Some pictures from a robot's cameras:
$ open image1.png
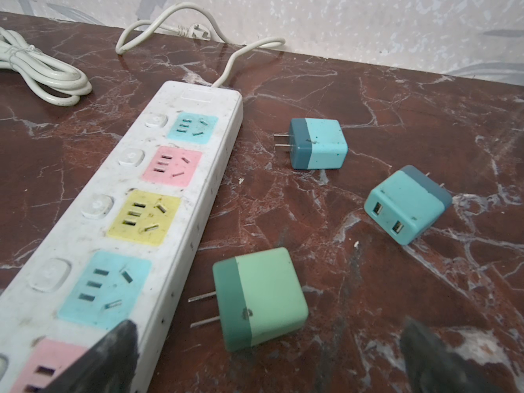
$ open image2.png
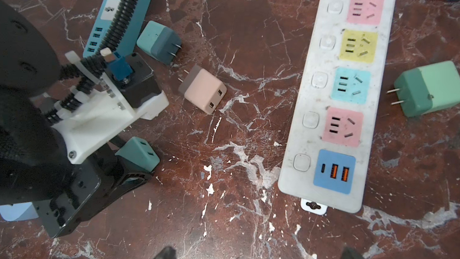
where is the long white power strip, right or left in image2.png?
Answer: right
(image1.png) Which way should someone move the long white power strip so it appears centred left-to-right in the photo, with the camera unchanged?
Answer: right
